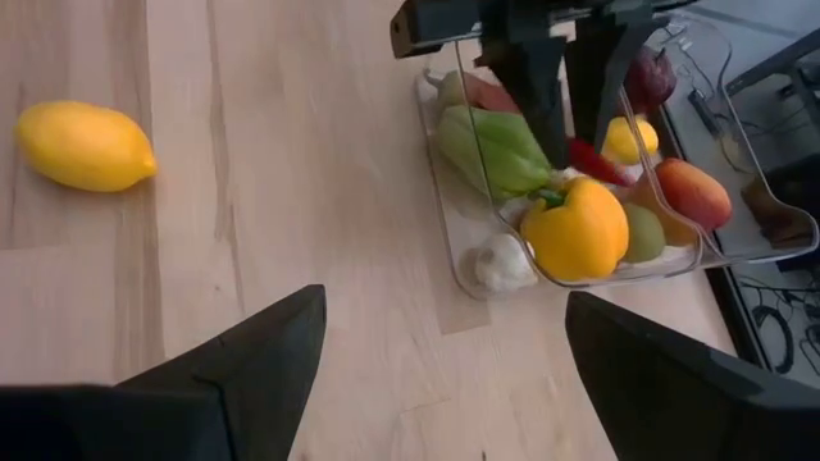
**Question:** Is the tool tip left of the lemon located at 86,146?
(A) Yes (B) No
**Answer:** (B)

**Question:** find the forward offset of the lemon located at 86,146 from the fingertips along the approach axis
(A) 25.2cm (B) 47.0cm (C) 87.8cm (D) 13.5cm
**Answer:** (D)

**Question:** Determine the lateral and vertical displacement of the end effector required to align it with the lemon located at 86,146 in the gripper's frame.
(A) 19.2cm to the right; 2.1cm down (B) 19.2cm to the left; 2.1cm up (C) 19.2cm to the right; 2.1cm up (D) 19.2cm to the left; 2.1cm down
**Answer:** (B)

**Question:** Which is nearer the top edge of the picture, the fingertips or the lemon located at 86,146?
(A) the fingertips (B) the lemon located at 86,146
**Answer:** (B)

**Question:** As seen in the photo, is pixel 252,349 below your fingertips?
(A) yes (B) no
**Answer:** (A)

